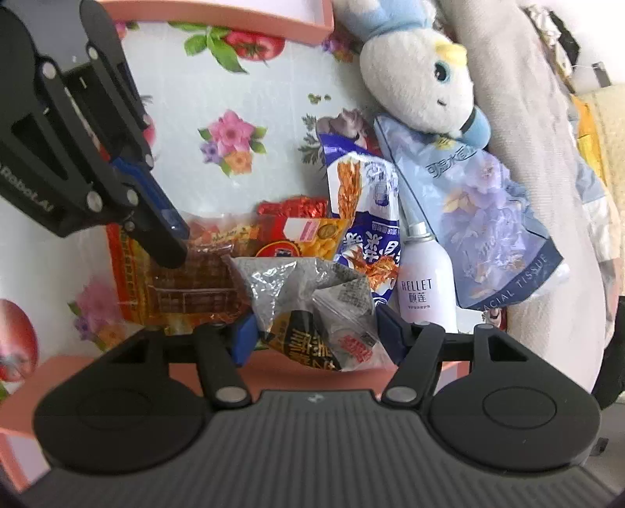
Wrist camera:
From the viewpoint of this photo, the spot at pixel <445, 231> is 303 mm away.
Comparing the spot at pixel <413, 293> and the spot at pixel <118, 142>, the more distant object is the spot at pixel <413, 293>.
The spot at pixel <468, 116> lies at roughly 256 mm from the camera.
